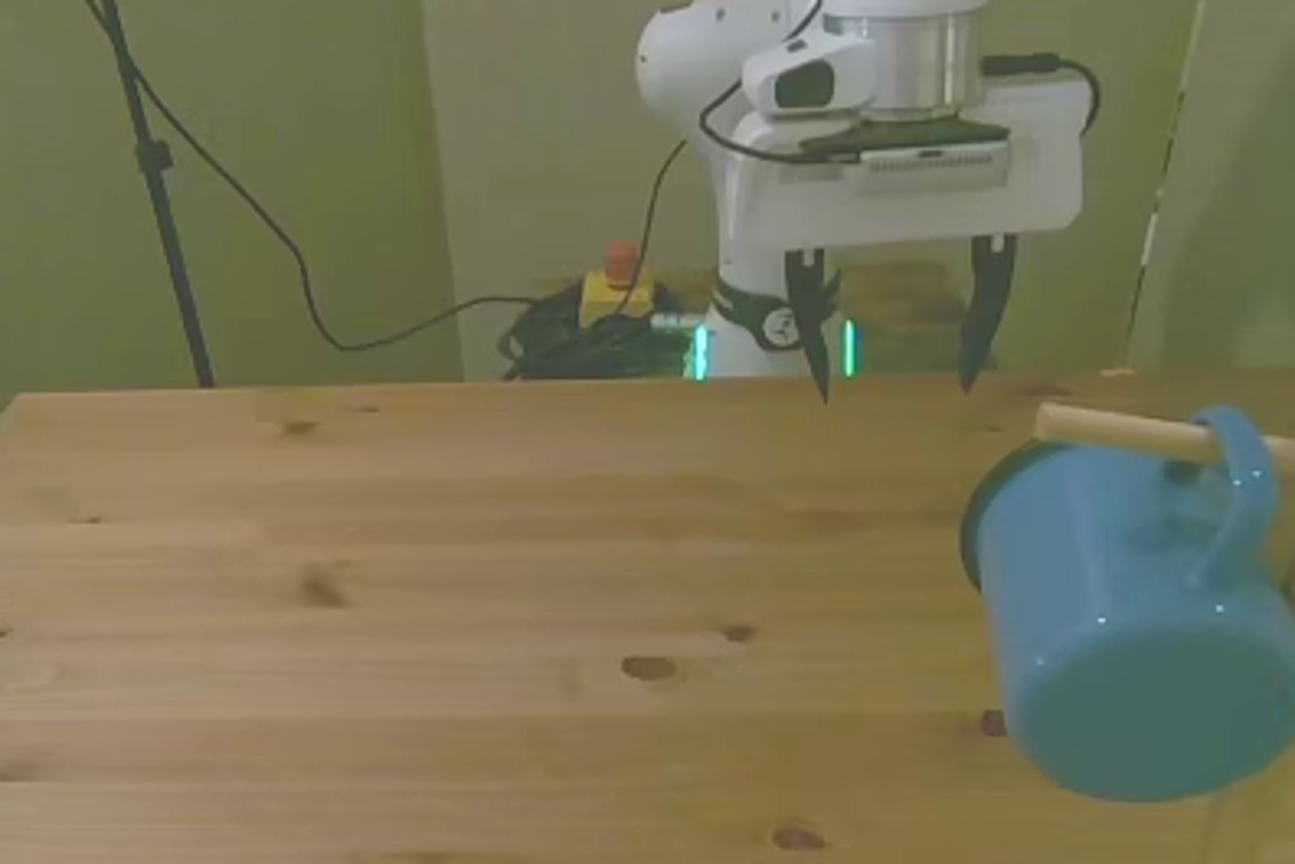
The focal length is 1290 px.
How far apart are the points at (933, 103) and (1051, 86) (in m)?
0.083
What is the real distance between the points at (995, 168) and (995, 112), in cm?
3.0
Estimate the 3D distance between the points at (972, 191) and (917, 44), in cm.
9.8
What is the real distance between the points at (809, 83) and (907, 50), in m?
0.051
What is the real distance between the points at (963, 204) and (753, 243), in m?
0.117
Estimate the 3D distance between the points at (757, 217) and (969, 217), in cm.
11.9
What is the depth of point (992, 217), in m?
0.721
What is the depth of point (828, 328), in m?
0.760
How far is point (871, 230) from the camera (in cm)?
72.5
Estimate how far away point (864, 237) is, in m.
0.727
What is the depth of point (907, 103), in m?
0.669
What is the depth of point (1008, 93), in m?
0.704
